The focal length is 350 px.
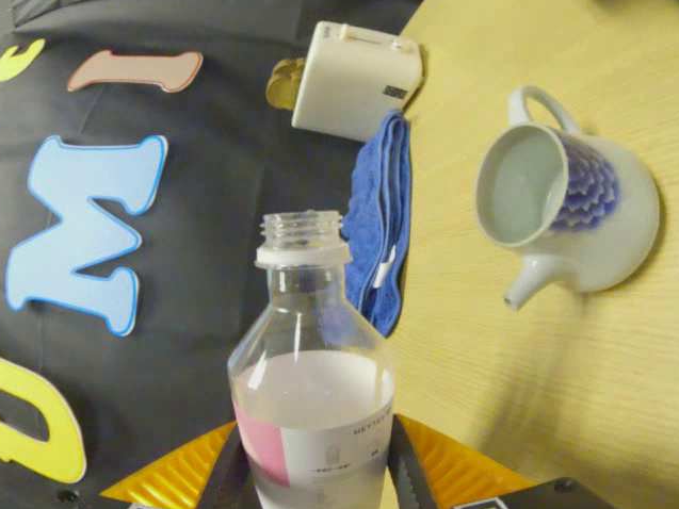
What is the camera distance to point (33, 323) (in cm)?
41.4

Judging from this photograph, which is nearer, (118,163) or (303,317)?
(303,317)

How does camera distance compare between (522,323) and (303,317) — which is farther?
(522,323)

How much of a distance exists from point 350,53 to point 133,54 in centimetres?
55.4

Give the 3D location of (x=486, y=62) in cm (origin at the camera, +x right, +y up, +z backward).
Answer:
(15.9, 23.2, -28.1)

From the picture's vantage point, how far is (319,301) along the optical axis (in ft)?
0.356

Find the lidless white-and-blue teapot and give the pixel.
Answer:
(568, 209)

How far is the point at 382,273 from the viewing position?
42.5cm

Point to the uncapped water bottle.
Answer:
(312, 390)

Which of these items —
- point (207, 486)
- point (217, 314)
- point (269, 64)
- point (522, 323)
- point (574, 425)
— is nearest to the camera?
point (207, 486)

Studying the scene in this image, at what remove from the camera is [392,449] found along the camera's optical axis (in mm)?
111

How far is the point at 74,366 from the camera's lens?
16.73 inches

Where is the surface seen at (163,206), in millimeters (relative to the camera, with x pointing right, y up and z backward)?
(-287, 96, -504)

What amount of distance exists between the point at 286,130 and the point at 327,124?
0.307 ft

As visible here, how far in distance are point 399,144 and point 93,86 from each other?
676mm

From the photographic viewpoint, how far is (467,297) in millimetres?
283

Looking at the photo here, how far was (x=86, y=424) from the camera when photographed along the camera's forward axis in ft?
1.339

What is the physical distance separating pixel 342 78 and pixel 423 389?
45.4 centimetres

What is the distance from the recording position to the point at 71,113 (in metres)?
0.499
